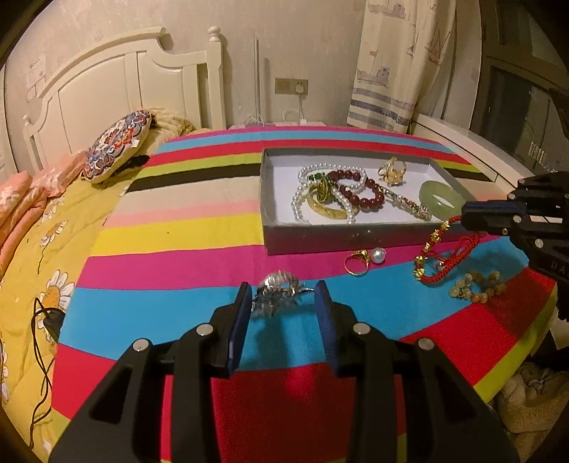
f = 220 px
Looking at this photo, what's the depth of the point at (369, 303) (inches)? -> 6.0 in
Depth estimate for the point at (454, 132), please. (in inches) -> 18.5 in
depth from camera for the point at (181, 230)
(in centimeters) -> 20.9 cm
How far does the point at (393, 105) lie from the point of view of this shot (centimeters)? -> 73.0 cm
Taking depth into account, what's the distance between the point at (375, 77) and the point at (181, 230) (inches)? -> 37.4 in
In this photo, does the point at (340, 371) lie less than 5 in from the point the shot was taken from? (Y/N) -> Y
